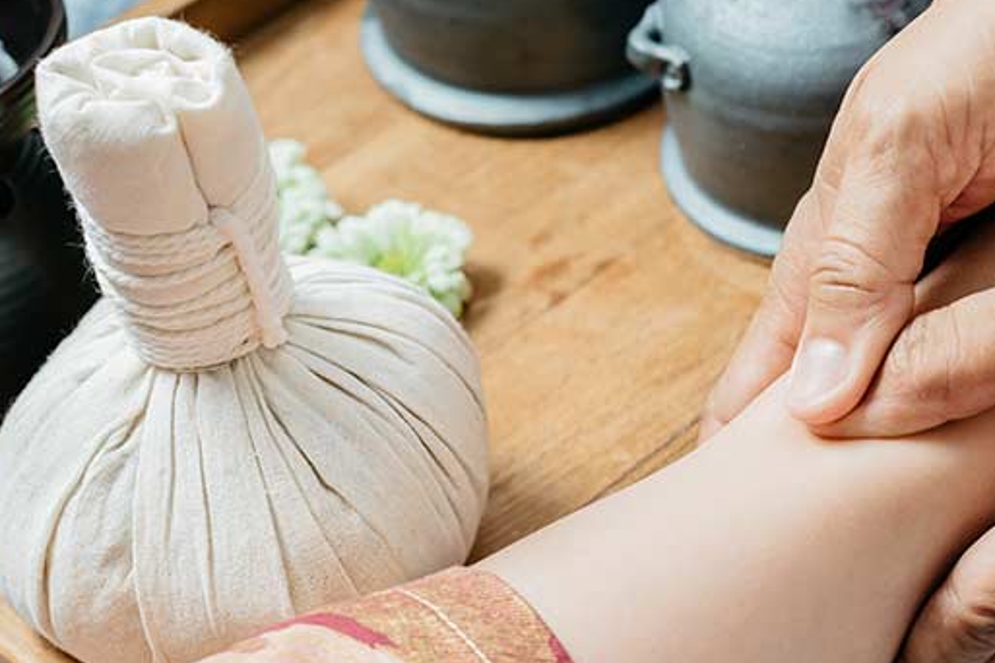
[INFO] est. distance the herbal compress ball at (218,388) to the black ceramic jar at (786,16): 0.22 m
